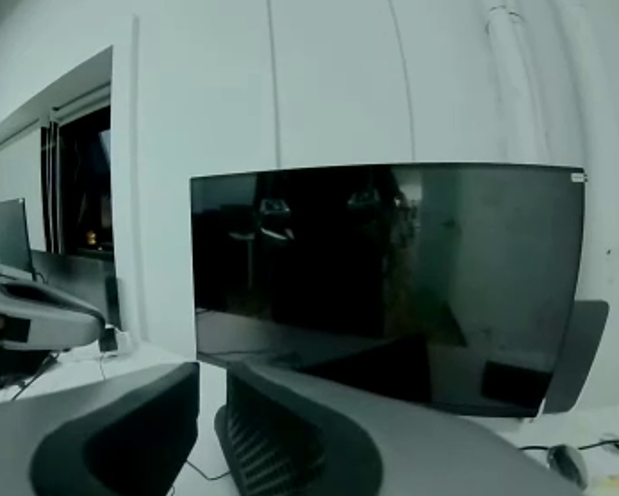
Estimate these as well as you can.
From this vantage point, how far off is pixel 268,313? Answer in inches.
17.6 in
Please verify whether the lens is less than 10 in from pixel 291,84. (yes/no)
no
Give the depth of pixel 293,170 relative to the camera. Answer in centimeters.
40.5 cm
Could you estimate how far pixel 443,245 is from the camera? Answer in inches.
14.8 in
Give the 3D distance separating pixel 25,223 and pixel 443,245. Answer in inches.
40.3 in
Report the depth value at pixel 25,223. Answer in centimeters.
51.0 cm
